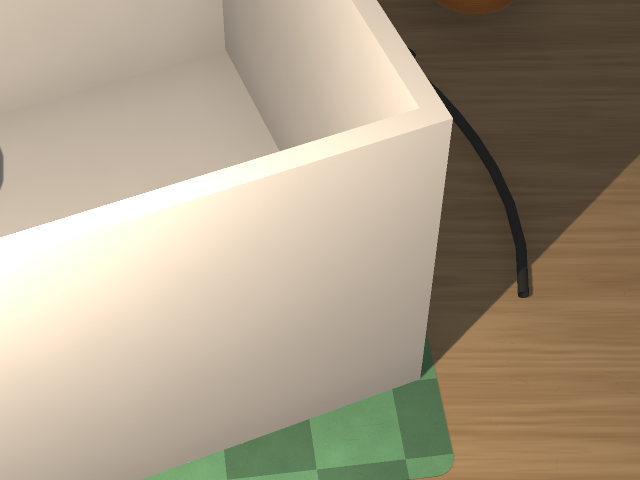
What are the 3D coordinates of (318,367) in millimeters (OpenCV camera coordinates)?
(-1, 68, 739)

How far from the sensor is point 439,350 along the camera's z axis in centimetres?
80.7

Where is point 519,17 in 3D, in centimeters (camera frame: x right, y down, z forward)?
(14.1, -15.7, 97.7)

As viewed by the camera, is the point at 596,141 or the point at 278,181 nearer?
the point at 278,181

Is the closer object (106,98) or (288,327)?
(288,327)

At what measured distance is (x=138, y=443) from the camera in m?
0.724

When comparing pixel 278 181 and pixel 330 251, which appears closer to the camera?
pixel 278 181

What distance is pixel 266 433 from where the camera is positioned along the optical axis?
770mm

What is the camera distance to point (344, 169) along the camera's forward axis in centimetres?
61.6

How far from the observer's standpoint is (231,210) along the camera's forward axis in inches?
23.87

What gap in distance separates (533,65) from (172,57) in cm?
24.6

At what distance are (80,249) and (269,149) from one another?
0.324 metres

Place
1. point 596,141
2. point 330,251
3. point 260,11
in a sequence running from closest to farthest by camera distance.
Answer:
point 330,251, point 260,11, point 596,141

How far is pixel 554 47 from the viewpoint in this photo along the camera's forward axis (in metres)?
0.960

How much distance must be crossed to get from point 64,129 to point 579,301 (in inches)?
13.69

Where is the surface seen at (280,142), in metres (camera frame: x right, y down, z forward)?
(-0.025, -0.062, 0.885)

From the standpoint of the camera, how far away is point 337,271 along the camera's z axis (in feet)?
2.218

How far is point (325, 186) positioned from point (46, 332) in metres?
0.141

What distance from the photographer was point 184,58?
0.942m

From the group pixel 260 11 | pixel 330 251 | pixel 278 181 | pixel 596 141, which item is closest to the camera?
pixel 278 181

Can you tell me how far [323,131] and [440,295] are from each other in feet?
0.416

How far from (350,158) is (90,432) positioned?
0.203m

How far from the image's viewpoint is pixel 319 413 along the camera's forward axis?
77.7 cm
